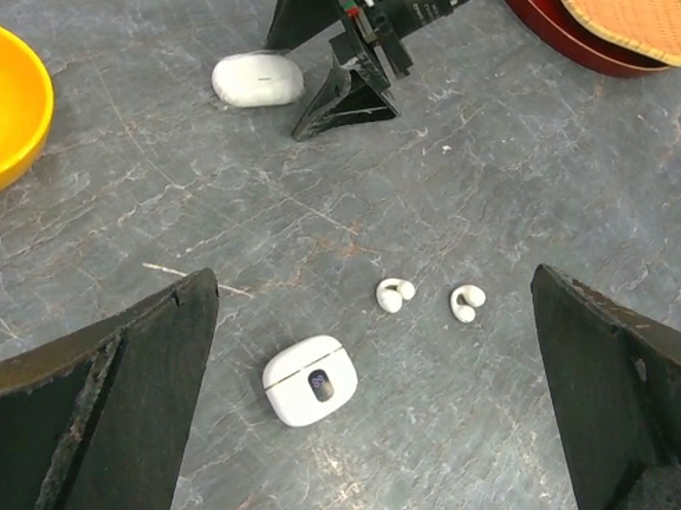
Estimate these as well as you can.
In the real world, how wide is the white charging case seen at (309, 379)?
=> 5.3 cm
whats closer to the camera the white charging case seen at (309, 379) or the small white earbud seen at (393, 291)
=> the white charging case
Give me the direct distance from the white charging case seen at (309, 379) to the small white earbud seen at (393, 291).
=> 8.7 cm
